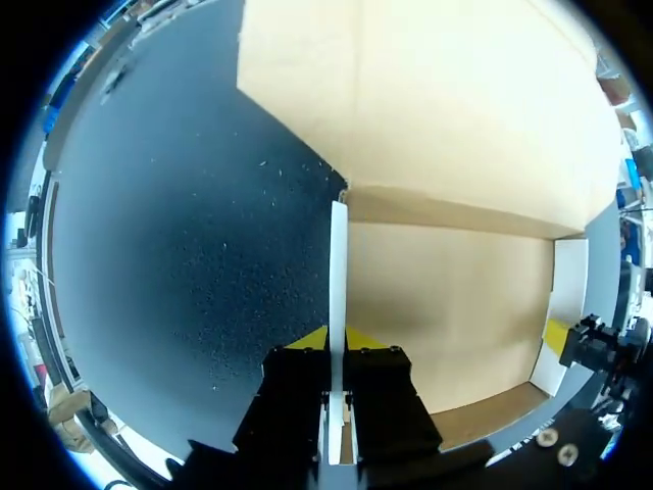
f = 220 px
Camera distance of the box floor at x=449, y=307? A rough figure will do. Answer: 4 in
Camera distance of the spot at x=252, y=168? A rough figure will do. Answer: 5 in
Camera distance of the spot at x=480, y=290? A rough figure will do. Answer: 4 in
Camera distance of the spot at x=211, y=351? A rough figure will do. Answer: 5 in
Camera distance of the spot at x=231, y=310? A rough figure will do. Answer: 5 in
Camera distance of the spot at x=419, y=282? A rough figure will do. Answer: 4 in
